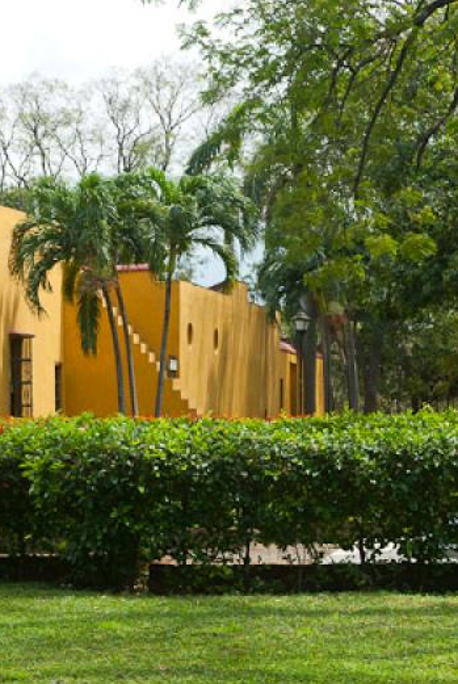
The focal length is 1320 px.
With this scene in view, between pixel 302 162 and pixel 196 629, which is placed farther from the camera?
pixel 302 162

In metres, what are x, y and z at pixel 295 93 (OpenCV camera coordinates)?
(0.75, -2.78, 14.87)

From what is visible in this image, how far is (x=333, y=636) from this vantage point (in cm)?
653

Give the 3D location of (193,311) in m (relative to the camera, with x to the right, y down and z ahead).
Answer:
(-0.81, -0.69, 30.27)

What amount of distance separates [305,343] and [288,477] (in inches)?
1095

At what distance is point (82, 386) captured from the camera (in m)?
29.2

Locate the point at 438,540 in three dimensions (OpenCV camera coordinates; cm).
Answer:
(132, 125, 830)

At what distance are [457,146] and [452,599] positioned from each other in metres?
19.2

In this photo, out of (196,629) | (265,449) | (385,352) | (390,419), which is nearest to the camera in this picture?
(196,629)

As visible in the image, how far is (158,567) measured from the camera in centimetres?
859

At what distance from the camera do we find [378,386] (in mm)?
53577

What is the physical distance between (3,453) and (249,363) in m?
26.7

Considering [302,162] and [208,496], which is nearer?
[208,496]

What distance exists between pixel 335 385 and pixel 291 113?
143ft

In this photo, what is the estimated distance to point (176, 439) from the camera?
27.9ft

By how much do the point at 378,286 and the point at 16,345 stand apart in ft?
29.2

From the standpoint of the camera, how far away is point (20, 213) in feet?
88.7

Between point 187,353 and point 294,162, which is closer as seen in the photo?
point 294,162

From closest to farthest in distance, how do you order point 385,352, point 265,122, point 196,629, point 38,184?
point 196,629 → point 265,122 → point 38,184 → point 385,352

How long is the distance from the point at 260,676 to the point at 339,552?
11.4ft

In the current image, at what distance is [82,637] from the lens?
6.63 meters

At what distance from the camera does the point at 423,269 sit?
94.2ft

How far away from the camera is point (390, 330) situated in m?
45.5
